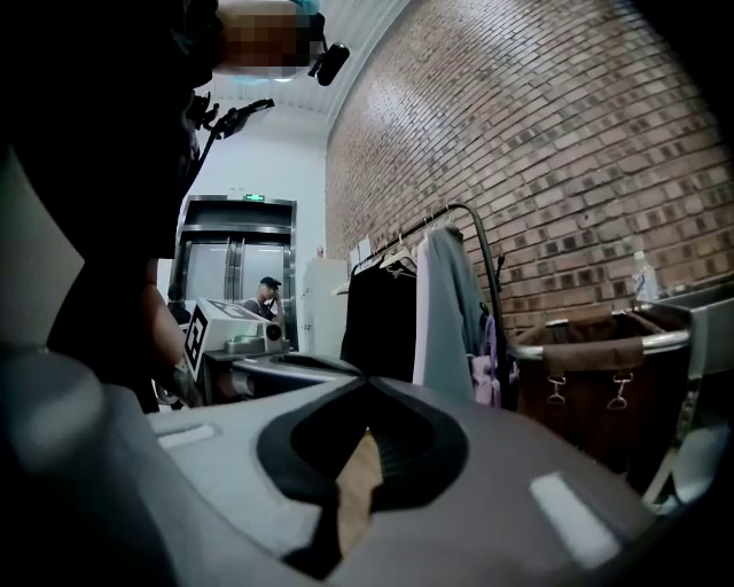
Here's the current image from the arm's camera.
depth check: pixel [344, 243] vs pixel [426, 243], which is farther
Format: JSON
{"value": "pixel [344, 243]"}
Estimate how far from the lens pixel [290, 212] is. [m] Format: JSON
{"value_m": 2.73}
Compute the depth of pixel [356, 164] in camera coordinates. [m] Format: JSON
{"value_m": 1.82}
Any idea how far pixel [426, 243] is from pixel [290, 212] in m? Format: JSON
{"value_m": 3.03}
the depth at pixel [357, 182] in m? Format: JSON
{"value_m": 1.79}
Is pixel [403, 227] more than 0.52m from where the picture was taken? Format: JSON
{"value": true}
Depth reading at pixel [236, 368] in m? Format: JSON
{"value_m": 0.11}
Please give distance of pixel [403, 227] from pixel [236, 368]. [m] Format: JSON
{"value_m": 1.22}
